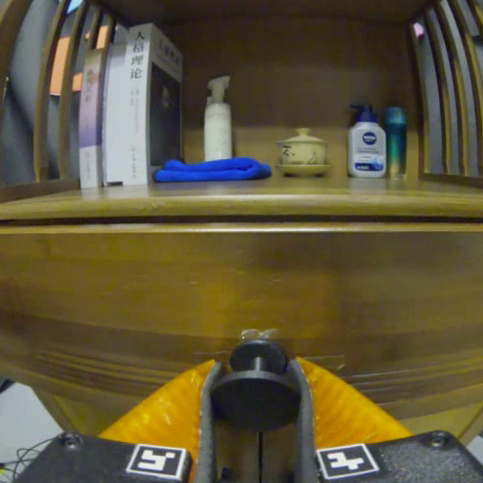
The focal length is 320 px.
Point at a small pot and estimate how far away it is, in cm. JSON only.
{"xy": [302, 149], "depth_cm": 43.3}
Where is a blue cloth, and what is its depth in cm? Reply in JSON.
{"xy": [233, 169], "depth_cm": 38.5}
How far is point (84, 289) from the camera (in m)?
0.142
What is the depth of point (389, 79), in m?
0.457
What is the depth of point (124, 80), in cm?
33.3
